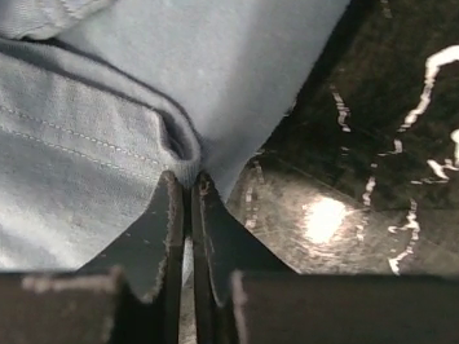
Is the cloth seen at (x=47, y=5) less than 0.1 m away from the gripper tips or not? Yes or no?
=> Yes
